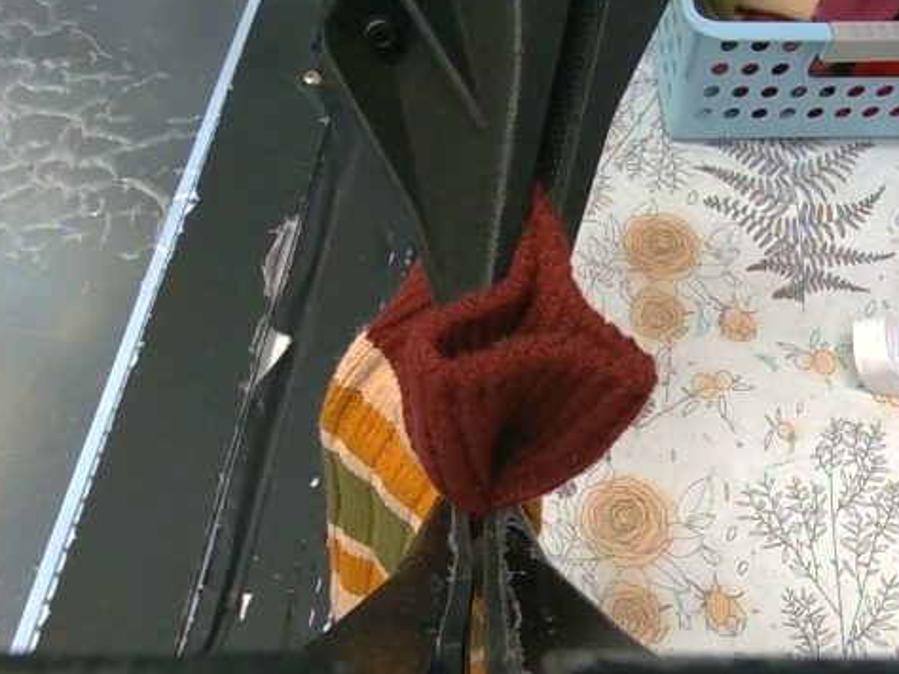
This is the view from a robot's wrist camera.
- Relative to where the hand is now, is the blue basket seen at (740, 88) left or right?
- Right
- how far do the fingers have to go forward to get to the blue basket seen at (740, 88)
[cm] Roughly is fine. Don't use digits.
- Thirty centimetres
